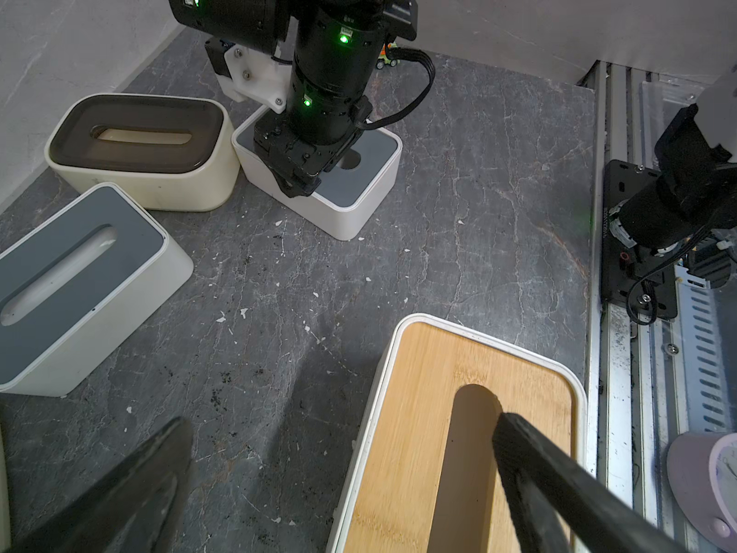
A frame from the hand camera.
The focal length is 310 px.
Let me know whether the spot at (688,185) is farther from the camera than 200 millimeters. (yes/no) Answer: Yes
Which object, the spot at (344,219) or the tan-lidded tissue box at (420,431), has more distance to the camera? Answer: spot at (344,219)
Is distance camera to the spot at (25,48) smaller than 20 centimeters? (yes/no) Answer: No
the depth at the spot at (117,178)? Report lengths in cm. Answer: 31.2
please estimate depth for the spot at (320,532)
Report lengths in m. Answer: 0.263
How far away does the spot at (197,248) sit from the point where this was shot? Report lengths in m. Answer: 0.357
